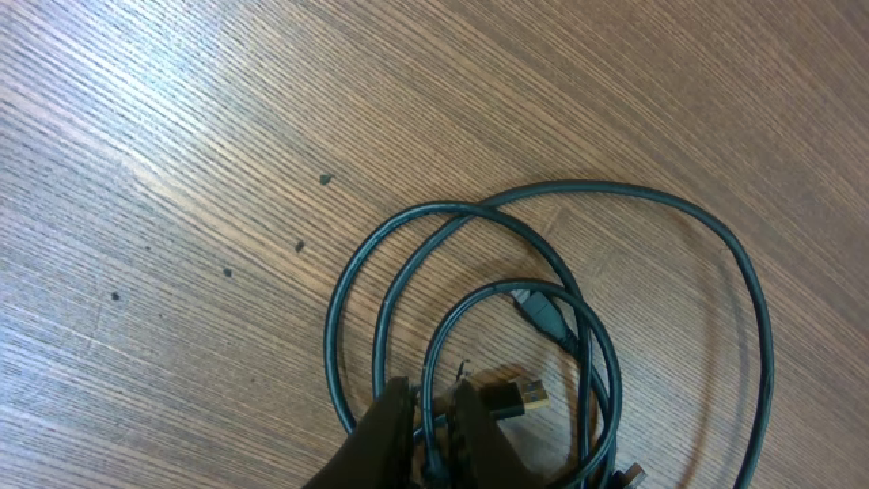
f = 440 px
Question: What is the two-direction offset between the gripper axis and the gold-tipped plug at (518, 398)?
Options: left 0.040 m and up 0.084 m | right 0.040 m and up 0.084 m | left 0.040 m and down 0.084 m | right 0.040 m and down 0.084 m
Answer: right 0.040 m and down 0.084 m

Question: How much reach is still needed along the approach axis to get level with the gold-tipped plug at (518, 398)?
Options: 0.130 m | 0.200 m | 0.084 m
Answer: 0.084 m

